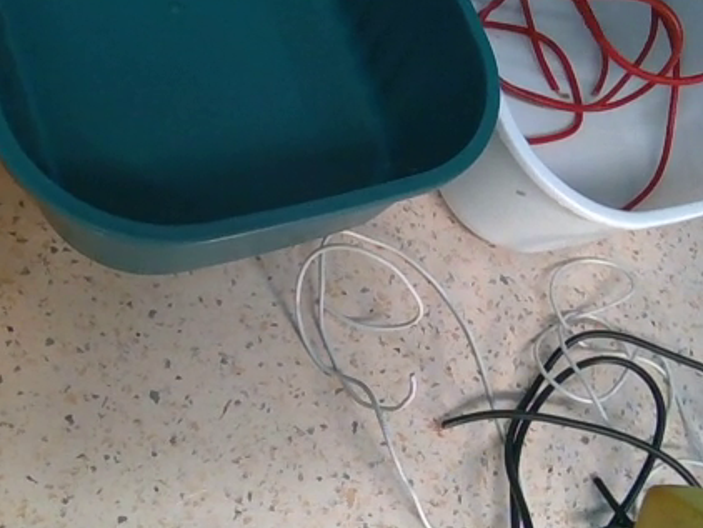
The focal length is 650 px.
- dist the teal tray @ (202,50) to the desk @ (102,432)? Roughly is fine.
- 153 mm
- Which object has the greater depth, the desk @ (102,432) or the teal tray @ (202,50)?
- The teal tray
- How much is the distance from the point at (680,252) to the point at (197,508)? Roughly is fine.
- 264 mm
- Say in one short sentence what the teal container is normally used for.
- It is normally used for holding or sorting items.
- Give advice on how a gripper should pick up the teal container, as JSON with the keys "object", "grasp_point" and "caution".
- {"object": "teal container", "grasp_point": "the rim, with one finger inside and one outside the wall", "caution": "keep it level while lifting and avoid snagging the cable lying beside it"}
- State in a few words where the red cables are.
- In the white container
